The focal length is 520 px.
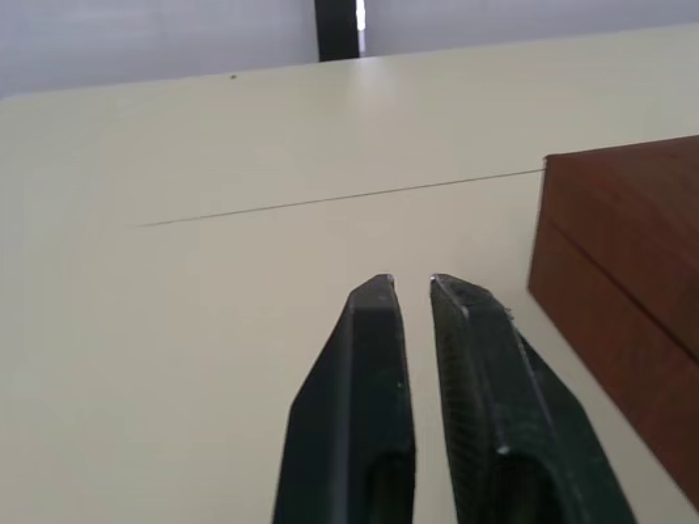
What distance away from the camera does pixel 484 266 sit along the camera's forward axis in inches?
11.29

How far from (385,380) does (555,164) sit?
0.193 metres

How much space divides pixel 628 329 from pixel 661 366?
1.8 centimetres

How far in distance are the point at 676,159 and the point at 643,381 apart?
0.318ft

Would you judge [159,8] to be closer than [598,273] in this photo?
No

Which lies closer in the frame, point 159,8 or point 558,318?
point 558,318

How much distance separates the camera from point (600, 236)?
0.200 m

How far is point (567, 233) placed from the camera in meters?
0.221

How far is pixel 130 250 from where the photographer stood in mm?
332

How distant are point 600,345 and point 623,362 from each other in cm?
1.4

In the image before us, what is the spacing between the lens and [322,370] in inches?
2.79

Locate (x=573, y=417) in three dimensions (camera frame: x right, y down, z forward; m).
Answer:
(0.028, 0.019, 0.064)

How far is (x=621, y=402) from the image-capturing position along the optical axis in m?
0.203

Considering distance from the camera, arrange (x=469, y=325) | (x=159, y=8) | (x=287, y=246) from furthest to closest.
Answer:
1. (x=159, y=8)
2. (x=287, y=246)
3. (x=469, y=325)

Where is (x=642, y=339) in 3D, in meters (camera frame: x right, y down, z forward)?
(0.107, 0.028, 0.184)

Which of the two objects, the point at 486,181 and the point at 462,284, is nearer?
the point at 462,284

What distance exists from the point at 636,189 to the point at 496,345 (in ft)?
0.516

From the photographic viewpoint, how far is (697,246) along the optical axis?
0.529 ft

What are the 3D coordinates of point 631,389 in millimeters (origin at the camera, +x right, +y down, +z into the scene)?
(109, 49, 196)

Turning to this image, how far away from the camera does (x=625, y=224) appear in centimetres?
18.5

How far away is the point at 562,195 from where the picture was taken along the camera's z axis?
0.731 feet

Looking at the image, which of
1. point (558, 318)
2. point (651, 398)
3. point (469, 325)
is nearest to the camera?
point (469, 325)

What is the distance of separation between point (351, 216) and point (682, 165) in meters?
0.196
